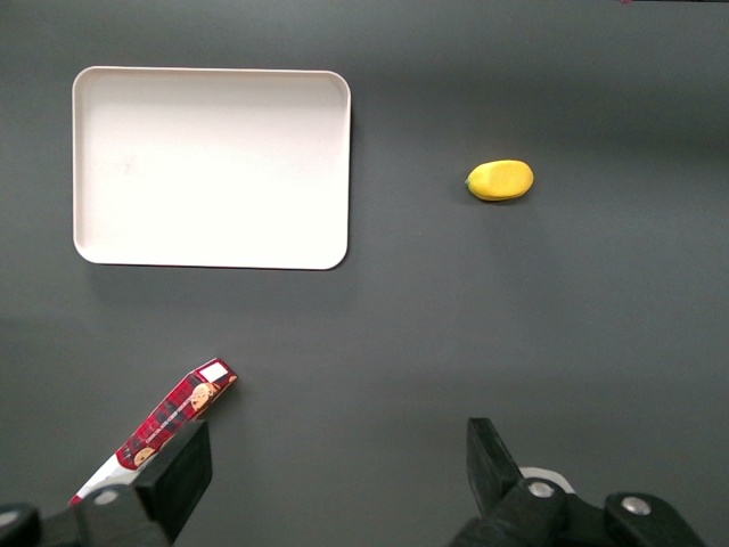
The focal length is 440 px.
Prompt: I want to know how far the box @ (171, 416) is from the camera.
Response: About 0.552 meters

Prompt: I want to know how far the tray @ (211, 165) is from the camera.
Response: About 0.613 meters

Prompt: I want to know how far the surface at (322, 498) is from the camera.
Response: About 0.630 meters

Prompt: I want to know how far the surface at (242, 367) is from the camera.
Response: About 0.625 meters

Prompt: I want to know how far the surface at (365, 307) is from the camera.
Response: About 0.614 meters

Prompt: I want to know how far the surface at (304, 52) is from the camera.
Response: About 0.597 meters

